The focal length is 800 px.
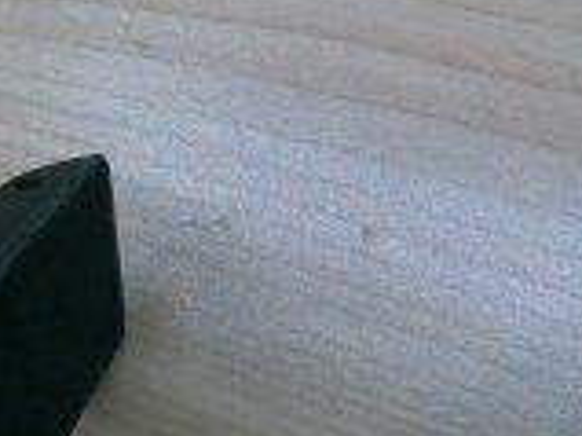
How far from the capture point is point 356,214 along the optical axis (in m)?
0.108

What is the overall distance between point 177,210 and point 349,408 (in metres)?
0.035

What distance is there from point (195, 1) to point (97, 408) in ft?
0.206

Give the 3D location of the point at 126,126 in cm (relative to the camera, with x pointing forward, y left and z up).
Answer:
(11.6, 2.3, 1.3)

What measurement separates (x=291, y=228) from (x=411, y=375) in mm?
25

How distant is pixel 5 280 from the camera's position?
0.214 feet

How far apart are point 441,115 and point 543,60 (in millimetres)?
19

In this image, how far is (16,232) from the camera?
70 millimetres

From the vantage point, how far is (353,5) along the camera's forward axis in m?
0.123

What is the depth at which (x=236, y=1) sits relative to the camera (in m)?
0.125

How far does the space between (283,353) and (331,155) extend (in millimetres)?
29

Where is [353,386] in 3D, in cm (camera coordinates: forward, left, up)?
(9.8, -0.8, -2.1)

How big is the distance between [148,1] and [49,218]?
63mm

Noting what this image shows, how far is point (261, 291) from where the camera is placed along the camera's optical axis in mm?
104

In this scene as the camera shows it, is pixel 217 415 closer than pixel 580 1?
Yes

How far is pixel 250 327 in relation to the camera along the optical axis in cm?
10.3

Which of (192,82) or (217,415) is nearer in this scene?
(217,415)

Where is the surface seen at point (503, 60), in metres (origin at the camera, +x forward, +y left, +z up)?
(0.117, -0.032, 0.024)

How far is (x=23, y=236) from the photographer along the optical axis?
70 mm

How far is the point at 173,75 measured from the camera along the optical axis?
12.0 centimetres
